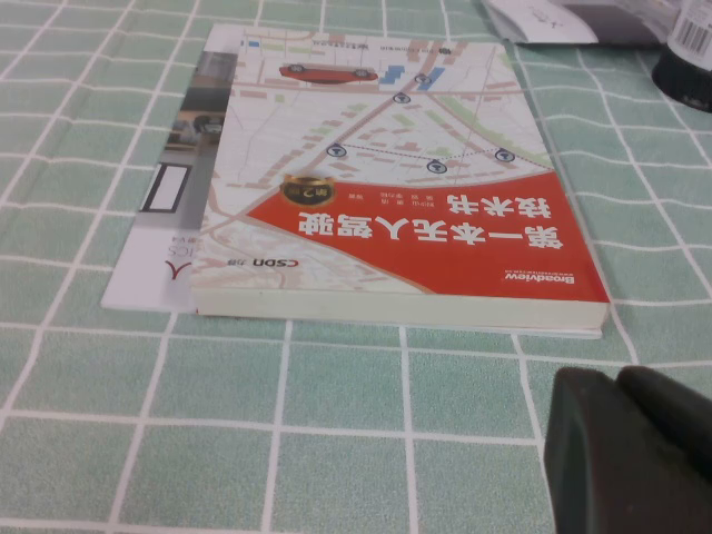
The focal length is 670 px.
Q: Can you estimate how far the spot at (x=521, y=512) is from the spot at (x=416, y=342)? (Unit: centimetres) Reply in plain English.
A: My estimate is 8.2 centimeters.
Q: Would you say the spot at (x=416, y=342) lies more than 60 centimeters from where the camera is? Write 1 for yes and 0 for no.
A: 0
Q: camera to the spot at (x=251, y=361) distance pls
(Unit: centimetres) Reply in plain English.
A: Depth: 27.4 centimeters.
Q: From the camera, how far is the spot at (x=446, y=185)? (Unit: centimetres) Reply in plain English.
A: Somewhere near 34.5 centimeters.
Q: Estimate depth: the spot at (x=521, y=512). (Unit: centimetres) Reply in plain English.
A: About 23.3 centimeters from the camera.
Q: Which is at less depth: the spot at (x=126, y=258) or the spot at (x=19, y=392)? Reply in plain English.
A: The spot at (x=19, y=392), I think.
